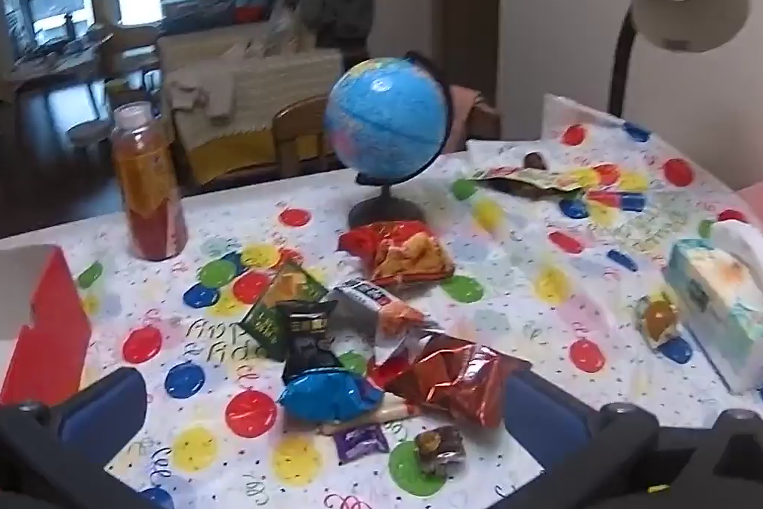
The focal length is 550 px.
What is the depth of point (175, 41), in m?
2.656
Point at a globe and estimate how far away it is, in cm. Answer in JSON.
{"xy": [385, 122], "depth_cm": 55.4}
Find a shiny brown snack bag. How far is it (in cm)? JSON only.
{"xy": [459, 376], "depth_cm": 41.0}
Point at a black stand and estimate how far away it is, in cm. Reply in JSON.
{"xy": [624, 46], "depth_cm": 64.7}
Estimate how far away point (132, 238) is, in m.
0.636
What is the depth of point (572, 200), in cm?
68.3
